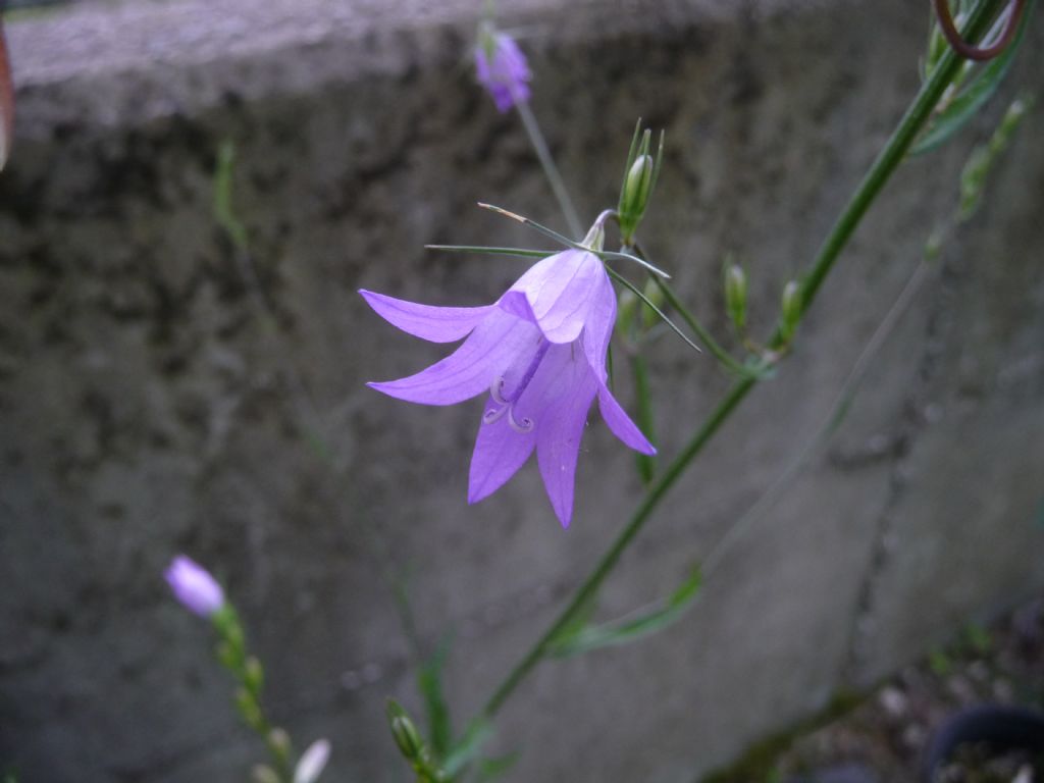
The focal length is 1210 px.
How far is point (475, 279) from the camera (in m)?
0.145
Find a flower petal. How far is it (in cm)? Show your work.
Pixel: (560, 421)
Opposite edges: (562, 346), (562, 523)
Size in pixels = 523 - 346 = 177 px
Physical size: about 1.3 cm
Depth = focal length * physical size / size in pixels = 1210 * 1.3 / 177 = 8.9 cm
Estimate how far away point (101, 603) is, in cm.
14.3
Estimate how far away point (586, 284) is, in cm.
8.8
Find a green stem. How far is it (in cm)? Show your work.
Pixel: (620, 545)
Opposite edges: (485, 718), (748, 379)
Size in pixels = sqrt((748 - 485)^2 + (718 - 379)^2) = 429 px
Physical size: about 3.8 cm
Depth = focal length * physical size / size in pixels = 1210 * 3.8 / 429 = 10.7 cm
